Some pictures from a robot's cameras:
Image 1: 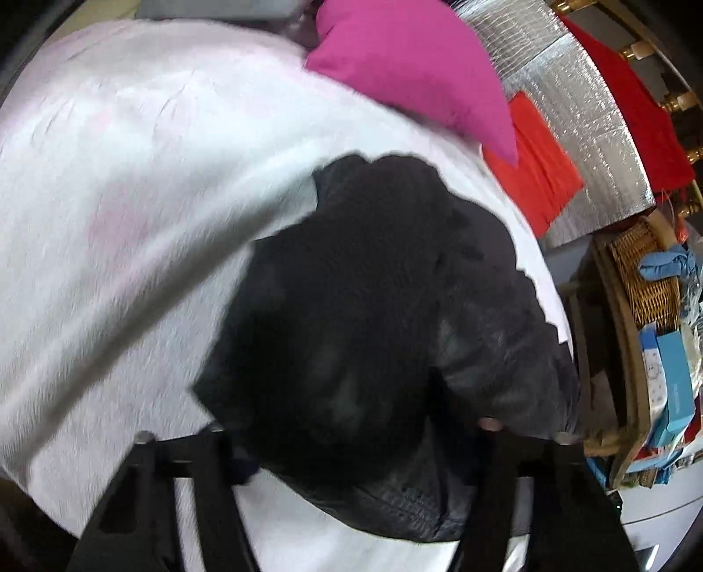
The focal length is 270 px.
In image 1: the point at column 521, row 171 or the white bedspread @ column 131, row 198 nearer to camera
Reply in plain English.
Between the white bedspread @ column 131, row 198 and the point at column 521, row 171, the nearer to the camera turns out to be the white bedspread @ column 131, row 198.
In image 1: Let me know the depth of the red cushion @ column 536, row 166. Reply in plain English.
Looking through the camera, the red cushion @ column 536, row 166 is about 24.7 inches away.
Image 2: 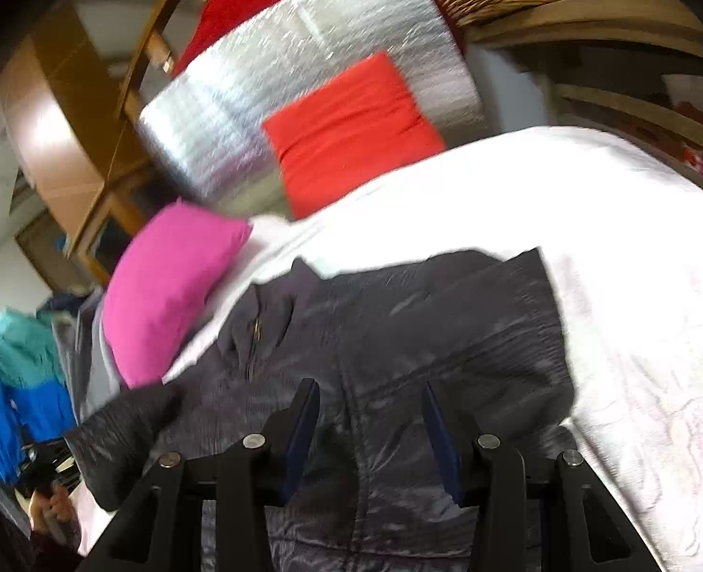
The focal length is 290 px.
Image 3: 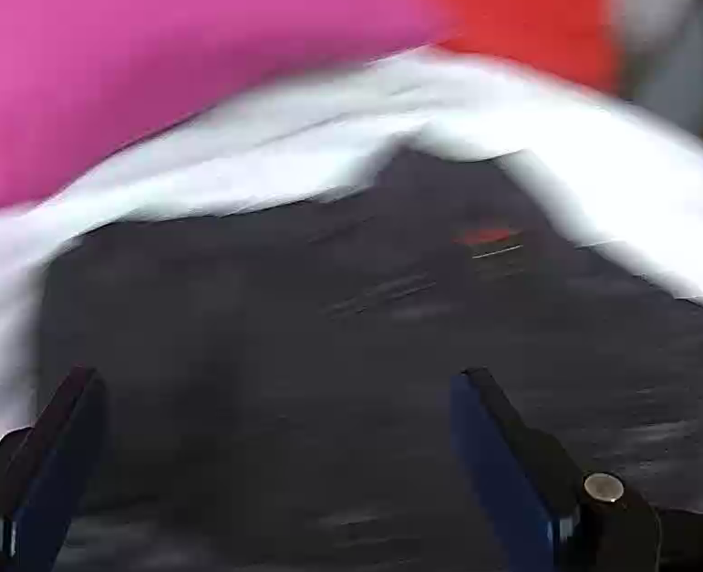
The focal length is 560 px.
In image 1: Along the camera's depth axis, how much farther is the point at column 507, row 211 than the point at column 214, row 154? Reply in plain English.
With the point at column 214, row 154 set to zero depth, the point at column 507, row 211 sits at 13.6 inches.
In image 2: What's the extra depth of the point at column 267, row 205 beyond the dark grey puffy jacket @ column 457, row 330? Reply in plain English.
How much farther the point at column 267, row 205 is than the dark grey puffy jacket @ column 457, row 330 from the camera: 31.4 inches.
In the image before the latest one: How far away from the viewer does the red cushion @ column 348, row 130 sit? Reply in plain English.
The z-distance from the camera to the red cushion @ column 348, row 130 is 24.9 inches.
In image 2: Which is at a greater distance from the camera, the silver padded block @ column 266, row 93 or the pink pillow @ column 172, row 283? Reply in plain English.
Of the two, the silver padded block @ column 266, row 93 and the pink pillow @ column 172, row 283, the farther is the silver padded block.
